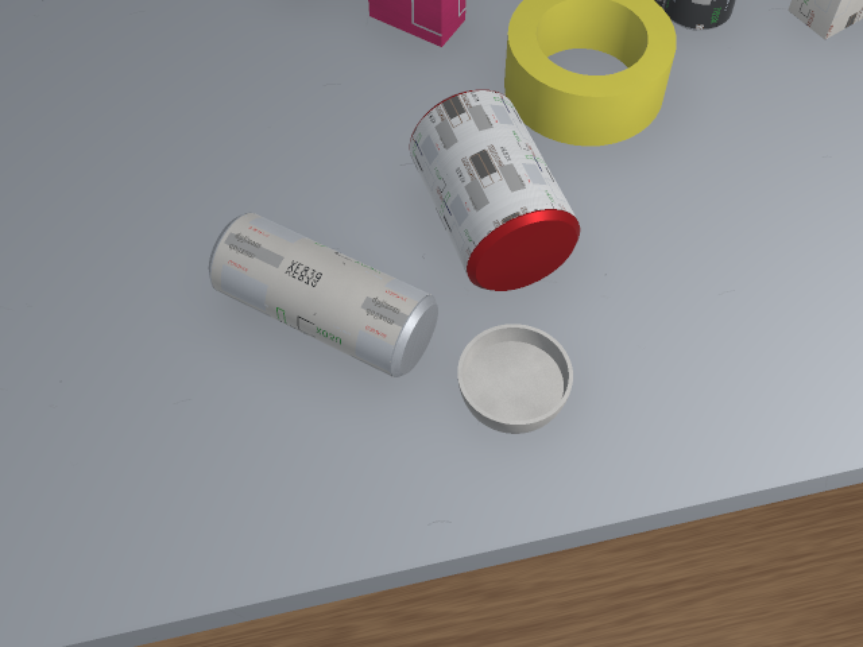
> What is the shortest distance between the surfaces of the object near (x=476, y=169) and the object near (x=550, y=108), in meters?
Roughly 0.027 m.
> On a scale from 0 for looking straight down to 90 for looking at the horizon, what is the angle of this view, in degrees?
Roughly 32°.
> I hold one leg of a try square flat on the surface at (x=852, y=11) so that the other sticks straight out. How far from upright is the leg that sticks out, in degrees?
Roughly 90°.
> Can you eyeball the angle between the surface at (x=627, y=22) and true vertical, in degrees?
Roughly 0°.
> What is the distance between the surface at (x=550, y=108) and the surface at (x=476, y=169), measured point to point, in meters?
Roughly 0.111 m.
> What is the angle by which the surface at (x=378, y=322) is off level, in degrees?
Roughly 31°.
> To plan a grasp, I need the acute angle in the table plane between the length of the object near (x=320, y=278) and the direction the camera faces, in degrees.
Roughly 60°.
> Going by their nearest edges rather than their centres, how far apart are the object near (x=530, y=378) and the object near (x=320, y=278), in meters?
Roughly 0.023 m.
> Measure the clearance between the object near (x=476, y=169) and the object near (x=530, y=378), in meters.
Roughly 0.028 m.
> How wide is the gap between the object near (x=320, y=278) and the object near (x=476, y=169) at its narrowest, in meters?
Roughly 0.026 m.
